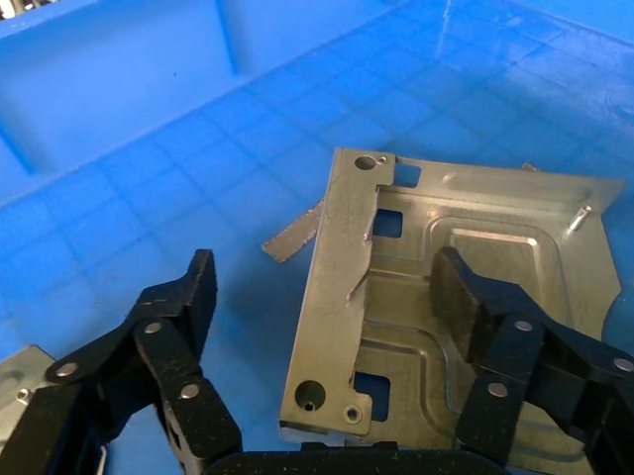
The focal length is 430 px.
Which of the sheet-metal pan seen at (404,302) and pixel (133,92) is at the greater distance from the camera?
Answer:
Pixel (133,92)
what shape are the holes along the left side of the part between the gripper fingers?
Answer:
some are round and others are roughly rectangular.
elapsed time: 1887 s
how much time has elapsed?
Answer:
1887 seconds
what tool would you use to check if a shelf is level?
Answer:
a spirit level
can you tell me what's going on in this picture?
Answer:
a black gripper is reaching over a stamped sheet-metal part lying in a blue plastic bin, with another bit of metal at the left edge.
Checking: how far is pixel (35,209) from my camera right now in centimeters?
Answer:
22.9 centimetres
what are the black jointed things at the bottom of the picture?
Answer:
they look like the fingers of a robot gripper.
